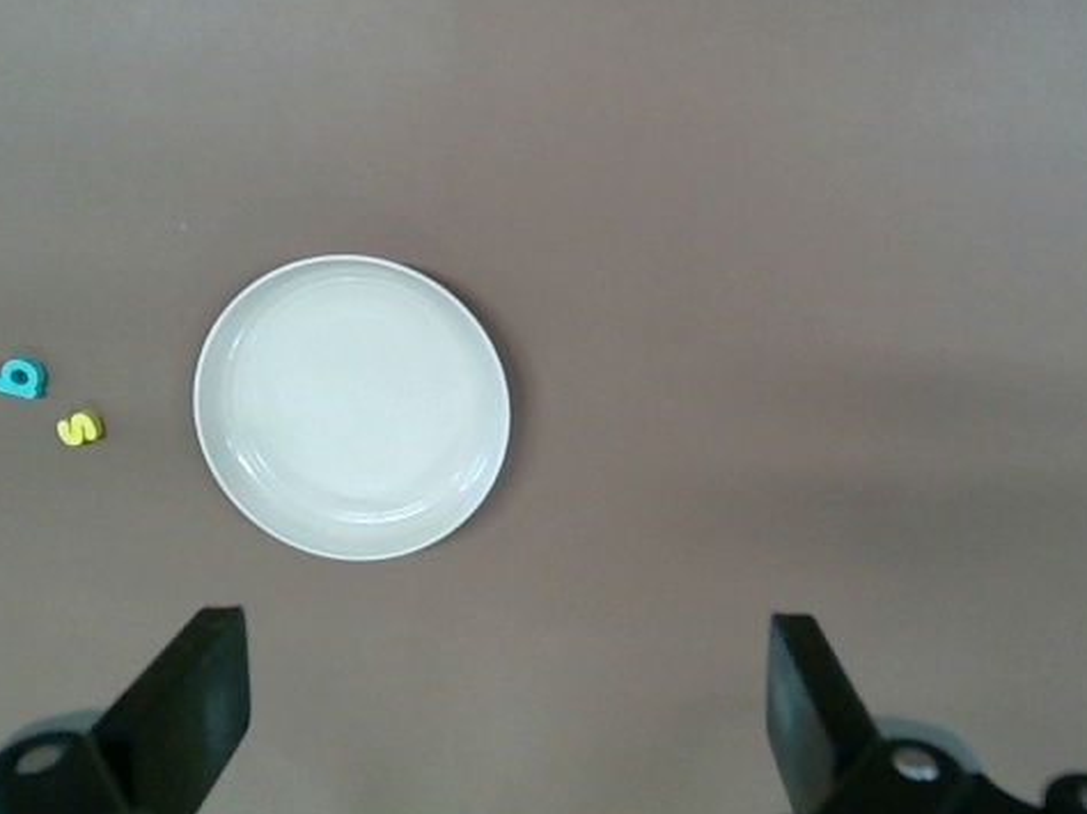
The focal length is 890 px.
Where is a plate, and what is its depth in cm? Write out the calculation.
Location: (352, 411)
Edge pixels: (193, 407), (507, 407)
Apparent span = 507 - 193 = 314 px
Actual span: about 19.8 cm
Distance = focal length * actual span / apparent span = 890 * 19.8 / 314 = 56.1 cm
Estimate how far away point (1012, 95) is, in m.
0.535
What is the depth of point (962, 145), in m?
0.541
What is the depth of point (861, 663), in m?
0.608
